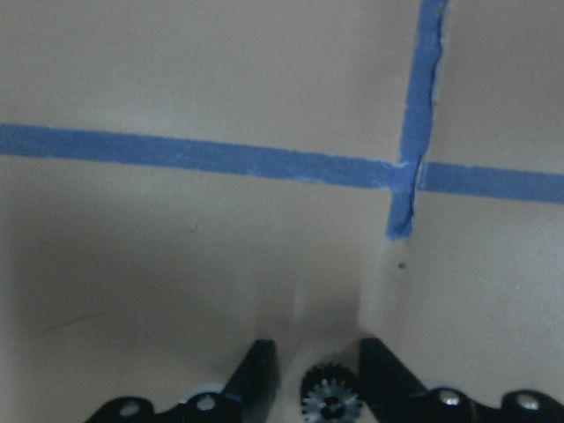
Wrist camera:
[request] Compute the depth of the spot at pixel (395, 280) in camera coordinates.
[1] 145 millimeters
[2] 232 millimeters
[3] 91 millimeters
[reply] [1]
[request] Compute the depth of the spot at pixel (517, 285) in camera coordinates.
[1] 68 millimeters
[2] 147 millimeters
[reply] [2]
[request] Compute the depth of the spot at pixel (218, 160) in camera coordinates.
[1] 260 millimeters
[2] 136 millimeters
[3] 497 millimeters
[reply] [2]
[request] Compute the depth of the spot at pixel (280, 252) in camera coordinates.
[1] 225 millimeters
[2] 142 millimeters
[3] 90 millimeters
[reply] [2]
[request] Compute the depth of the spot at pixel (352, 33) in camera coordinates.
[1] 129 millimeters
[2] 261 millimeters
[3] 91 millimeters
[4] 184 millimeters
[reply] [1]
